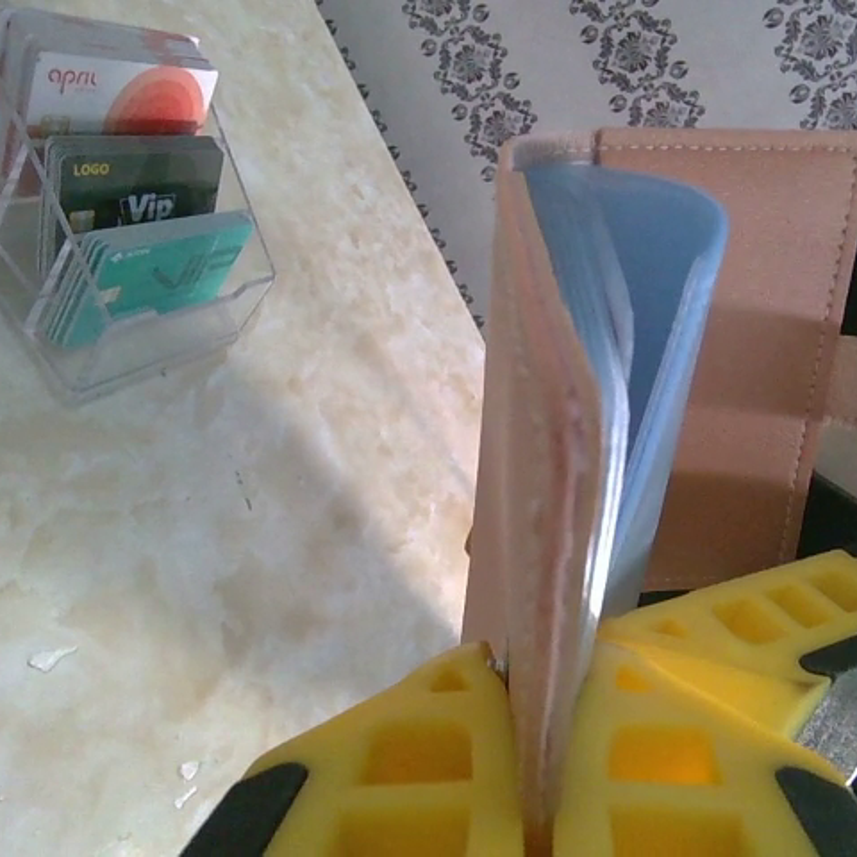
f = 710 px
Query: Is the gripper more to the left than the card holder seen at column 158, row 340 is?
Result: No
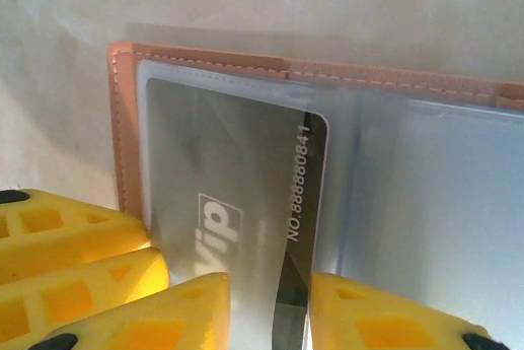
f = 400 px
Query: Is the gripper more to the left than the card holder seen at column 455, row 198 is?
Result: Yes
